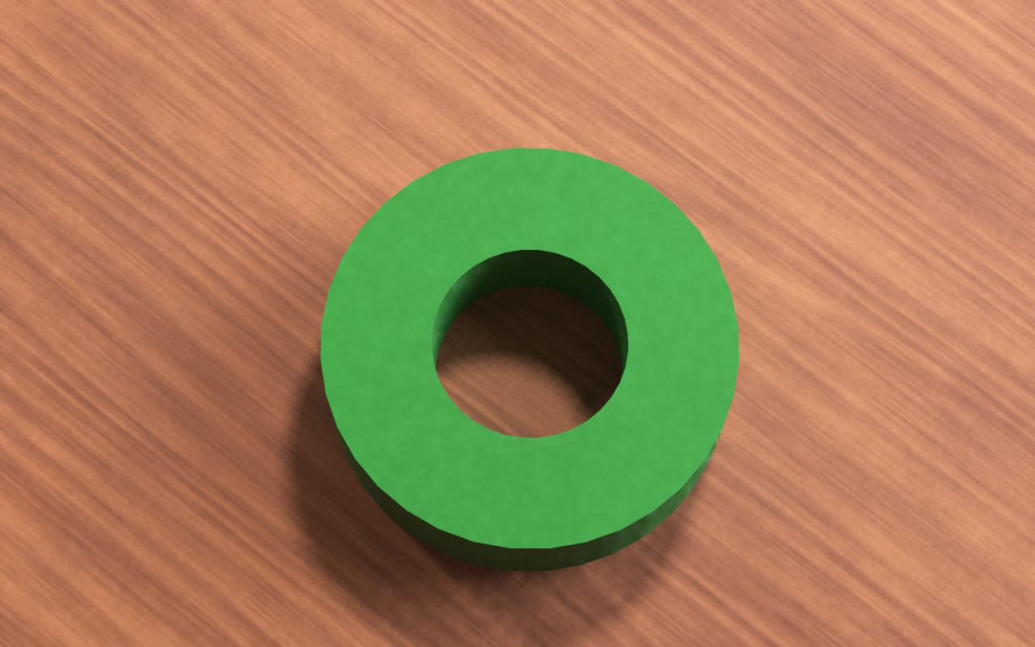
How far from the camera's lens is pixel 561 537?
1.113 feet

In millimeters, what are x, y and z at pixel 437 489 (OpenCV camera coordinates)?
(-13, 26, 341)

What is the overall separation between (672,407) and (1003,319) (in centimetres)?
6.6

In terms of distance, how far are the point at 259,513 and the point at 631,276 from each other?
74 millimetres

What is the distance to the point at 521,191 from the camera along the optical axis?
1.170 feet

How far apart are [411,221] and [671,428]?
0.055 m

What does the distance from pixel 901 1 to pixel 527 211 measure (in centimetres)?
8.5

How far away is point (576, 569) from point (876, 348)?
64mm

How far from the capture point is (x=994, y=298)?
372 mm

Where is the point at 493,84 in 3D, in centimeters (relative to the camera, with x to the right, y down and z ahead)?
(-0.4, -4.3, 38.3)

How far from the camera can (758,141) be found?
38.0 cm

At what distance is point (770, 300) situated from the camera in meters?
0.371

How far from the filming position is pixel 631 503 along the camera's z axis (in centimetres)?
34.1

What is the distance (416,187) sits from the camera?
357 millimetres

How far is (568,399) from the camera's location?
1.200 feet

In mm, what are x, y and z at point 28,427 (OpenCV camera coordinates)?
(-83, 18, 363)

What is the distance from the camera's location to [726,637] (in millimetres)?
354

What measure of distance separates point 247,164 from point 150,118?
0.064 ft
